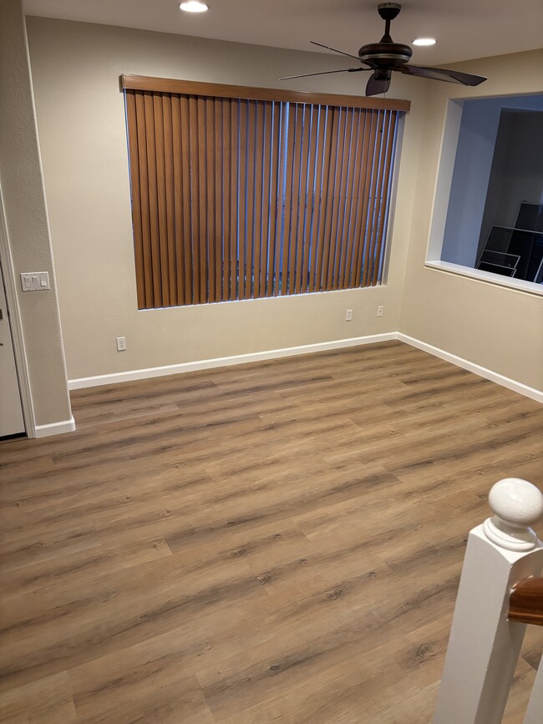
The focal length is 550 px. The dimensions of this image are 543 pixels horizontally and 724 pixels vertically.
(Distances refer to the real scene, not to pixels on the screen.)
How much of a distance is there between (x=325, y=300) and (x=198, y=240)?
1410 millimetres

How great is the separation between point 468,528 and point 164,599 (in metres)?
1.58

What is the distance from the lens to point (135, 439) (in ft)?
12.0

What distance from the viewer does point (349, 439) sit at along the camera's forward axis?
3.72 m

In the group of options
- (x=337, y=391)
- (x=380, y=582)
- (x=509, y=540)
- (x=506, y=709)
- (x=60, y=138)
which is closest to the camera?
(x=509, y=540)

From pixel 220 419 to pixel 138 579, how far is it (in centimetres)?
162

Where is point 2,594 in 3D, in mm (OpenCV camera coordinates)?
(-1155, 999, 2342)

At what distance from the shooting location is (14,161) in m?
3.06

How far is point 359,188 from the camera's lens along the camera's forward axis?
5051 mm

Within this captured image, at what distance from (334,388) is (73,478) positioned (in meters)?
2.20

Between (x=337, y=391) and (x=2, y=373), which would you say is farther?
(x=337, y=391)

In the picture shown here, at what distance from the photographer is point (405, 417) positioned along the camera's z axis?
4090 mm

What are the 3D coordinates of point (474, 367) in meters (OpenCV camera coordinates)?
(1.84, 0.05, 4.97)

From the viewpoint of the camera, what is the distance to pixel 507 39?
12.1ft

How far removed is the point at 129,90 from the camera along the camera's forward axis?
3.88 metres

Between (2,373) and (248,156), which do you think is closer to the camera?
(2,373)

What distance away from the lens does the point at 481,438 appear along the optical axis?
12.5ft

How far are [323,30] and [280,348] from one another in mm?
2602

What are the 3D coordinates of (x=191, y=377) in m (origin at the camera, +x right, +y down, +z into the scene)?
(-0.68, 0.14, 4.66)

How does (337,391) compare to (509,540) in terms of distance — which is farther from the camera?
(337,391)

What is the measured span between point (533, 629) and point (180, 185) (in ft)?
12.0

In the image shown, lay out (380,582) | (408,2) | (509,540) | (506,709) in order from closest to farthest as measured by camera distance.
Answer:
(509,540) < (506,709) < (380,582) < (408,2)

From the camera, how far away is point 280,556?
2.61m
